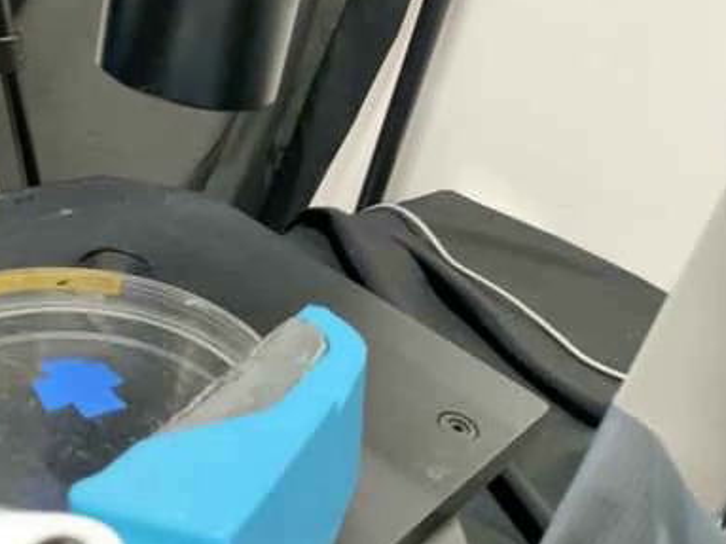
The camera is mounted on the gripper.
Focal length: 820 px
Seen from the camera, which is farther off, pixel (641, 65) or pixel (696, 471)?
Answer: Pixel (641, 65).
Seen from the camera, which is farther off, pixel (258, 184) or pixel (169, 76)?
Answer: Pixel (258, 184).
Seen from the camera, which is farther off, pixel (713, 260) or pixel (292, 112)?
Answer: Pixel (292, 112).
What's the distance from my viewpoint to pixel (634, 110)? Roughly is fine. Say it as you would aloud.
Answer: Eight hundred seventy-three millimetres.
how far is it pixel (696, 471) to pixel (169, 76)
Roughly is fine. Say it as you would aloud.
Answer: One hundred thirty-two millimetres.
